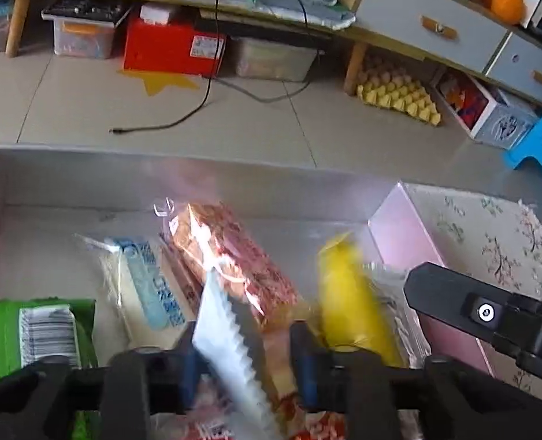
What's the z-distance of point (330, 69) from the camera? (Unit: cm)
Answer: 111.7
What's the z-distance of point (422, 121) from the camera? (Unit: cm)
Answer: 116.0
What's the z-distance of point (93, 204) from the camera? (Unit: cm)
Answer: 21.5
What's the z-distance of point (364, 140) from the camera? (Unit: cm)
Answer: 98.5
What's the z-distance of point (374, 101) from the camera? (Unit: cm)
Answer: 110.8
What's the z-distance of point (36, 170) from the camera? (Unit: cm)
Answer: 18.8
